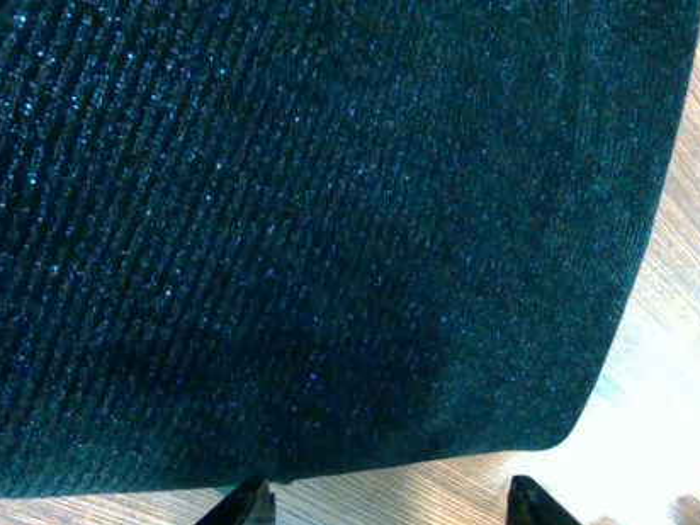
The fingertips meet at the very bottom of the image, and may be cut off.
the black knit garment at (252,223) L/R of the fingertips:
left
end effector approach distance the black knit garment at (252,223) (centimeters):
2.9
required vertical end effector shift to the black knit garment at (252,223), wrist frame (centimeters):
up 4.1
